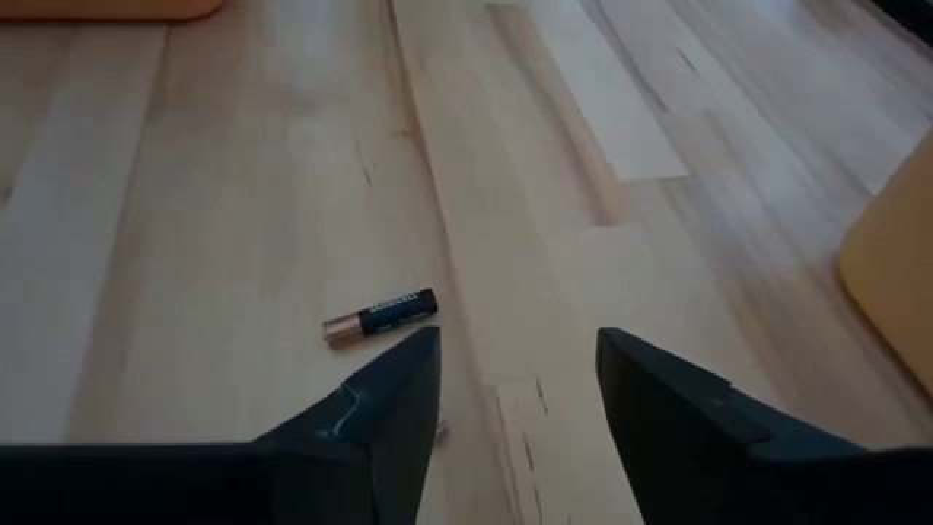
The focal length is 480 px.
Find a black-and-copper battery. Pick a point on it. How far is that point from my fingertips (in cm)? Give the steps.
Where the fingertips would meet: pixel (515, 346), depth: about 10.9 cm
Black-and-copper battery: pixel (413, 306), depth: about 18.4 cm
Ahead = object depth - fingertip depth = 18.4 - 10.9 = 7.5 cm
Right of the fingertips: about -3.2 cm
Down from the fingertips: about -0.3 cm
Total distance = sqrt(ahead^2 + right^2 + down^2) = sqrt(7.5^2 + (-3.2)^2 + (-0.3)^2) = 8.2 cm
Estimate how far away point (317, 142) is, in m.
0.239
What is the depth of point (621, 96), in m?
0.281
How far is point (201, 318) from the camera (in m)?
0.180
